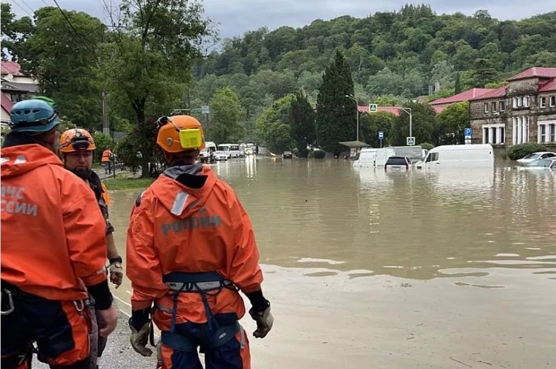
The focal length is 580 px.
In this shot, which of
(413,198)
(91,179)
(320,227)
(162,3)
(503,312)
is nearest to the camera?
(91,179)

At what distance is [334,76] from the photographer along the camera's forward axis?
7988cm

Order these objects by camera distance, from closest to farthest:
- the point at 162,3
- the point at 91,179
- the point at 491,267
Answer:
the point at 91,179 → the point at 491,267 → the point at 162,3

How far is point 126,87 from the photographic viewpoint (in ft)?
92.8

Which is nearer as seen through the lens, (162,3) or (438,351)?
(438,351)

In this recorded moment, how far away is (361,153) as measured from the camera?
50.7 metres

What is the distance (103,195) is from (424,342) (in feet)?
11.4

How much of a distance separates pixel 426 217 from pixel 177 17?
756 inches

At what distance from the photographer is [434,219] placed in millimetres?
15203

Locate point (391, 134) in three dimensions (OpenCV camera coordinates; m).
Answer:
(14.35, -6.31, 73.56)

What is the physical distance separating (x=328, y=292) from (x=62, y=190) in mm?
5777

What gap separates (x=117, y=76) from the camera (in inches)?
1110

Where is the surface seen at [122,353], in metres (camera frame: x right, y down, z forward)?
(-1.35, 1.47, 5.06)

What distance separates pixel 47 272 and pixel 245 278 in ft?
3.32

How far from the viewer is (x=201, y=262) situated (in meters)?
3.13

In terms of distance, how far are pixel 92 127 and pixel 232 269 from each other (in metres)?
56.6

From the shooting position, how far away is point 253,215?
54.7 ft

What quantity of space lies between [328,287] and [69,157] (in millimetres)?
4629

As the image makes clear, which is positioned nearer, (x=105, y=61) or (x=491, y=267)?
(x=491, y=267)

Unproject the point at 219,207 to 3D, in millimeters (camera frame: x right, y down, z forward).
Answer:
(-316, 125, 3174)

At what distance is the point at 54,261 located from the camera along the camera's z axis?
2.79 meters

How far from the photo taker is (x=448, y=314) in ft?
22.7

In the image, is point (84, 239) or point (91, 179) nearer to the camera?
point (84, 239)
